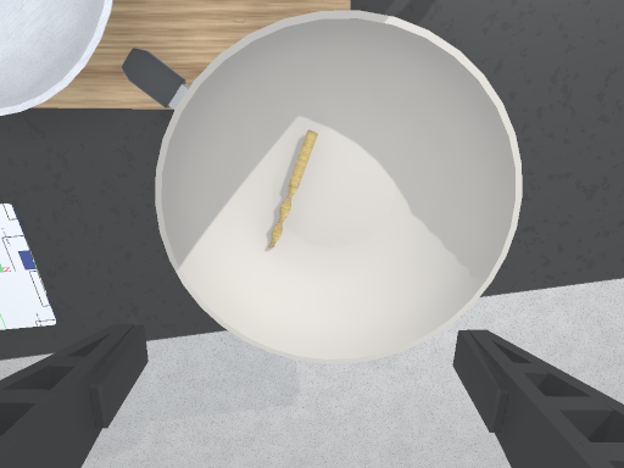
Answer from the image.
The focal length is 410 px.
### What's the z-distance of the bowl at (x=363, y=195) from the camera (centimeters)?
Roughly 24.0 cm

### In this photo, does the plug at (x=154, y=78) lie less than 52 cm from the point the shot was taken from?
Yes

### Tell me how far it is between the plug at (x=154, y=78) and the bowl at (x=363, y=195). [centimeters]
Roughly 12.9 cm

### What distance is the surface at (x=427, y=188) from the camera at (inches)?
Roughly 9.2 in

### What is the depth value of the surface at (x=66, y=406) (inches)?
Roughly 2.7 in

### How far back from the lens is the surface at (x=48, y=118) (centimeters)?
Roughly 22.9 cm

